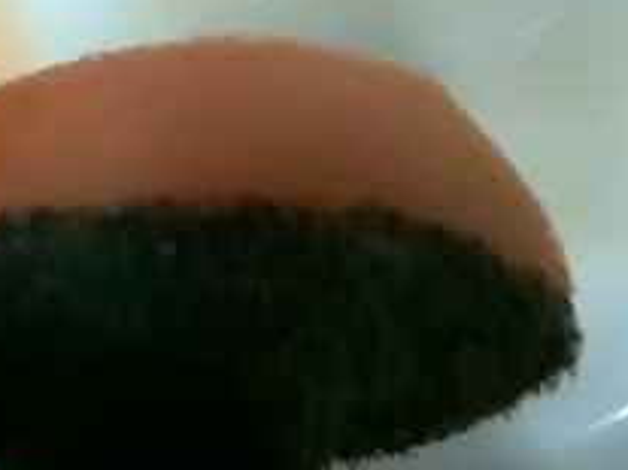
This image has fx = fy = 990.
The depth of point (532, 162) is 7.1 inches.
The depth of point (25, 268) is 2.6 inches.
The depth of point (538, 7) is 6.9 inches.
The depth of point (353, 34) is 6.6 inches.
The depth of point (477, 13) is 6.8 inches.
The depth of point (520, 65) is 7.0 inches.
